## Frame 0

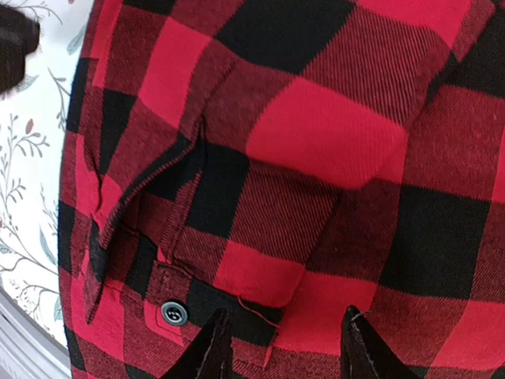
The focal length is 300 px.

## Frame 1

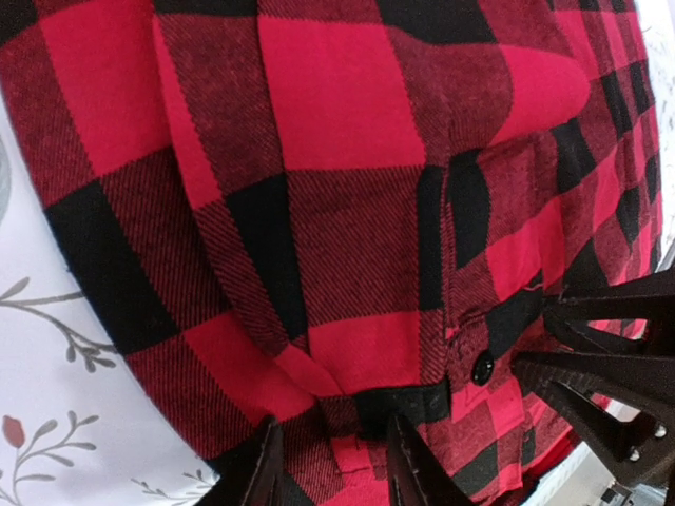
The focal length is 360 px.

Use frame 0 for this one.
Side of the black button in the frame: left.
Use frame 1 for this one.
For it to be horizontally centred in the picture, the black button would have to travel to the left.
